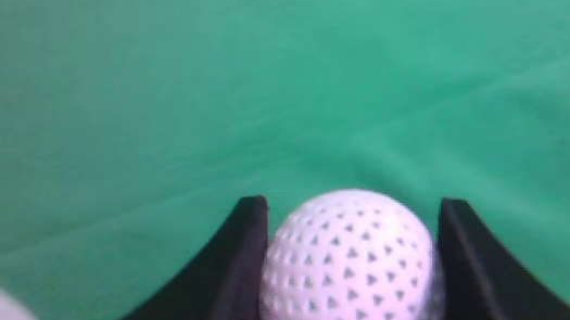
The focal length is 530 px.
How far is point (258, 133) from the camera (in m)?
0.222
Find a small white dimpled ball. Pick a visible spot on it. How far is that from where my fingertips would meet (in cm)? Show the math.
Where the fingertips would meet: at (357, 241), depth ≈ 12.0 cm
Small white dimpled ball: at (353, 282), depth ≈ 9.6 cm
Forward = object depth - fingertip depth = 9.6 - 12.0 = -2.4 cm
Right of the fingertips ≈ -0.1 cm
Down from the fingertips ≈ 0.1 cm
Total distance = √(forward² + right² + down²) = √((-2.4)² + (-0.1)² + 0.1²) = 2.4 cm
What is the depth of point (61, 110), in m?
0.224
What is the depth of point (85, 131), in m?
0.224
